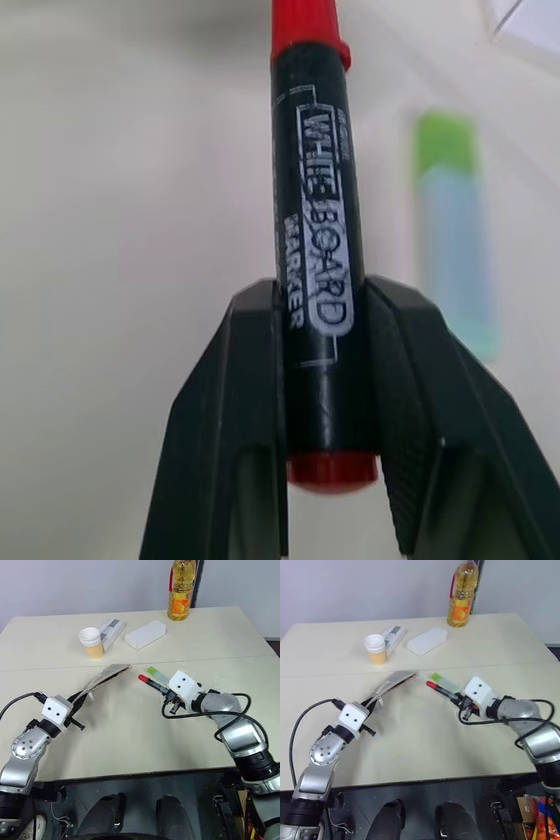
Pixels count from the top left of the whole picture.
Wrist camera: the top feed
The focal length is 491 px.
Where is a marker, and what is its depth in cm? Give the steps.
Location: (314, 215)
Opposite edges: (275, 232), (359, 227)
Span in the image = sqrt((359 - 275)^2 + (232 - 227)^2) = 84 px
Real span: about 1.6 cm
Distance = focal length * real span / span in the image = 491 * 1.6 / 84 = 9.4 cm
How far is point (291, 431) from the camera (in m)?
0.078
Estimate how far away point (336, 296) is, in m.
0.084
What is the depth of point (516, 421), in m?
0.061
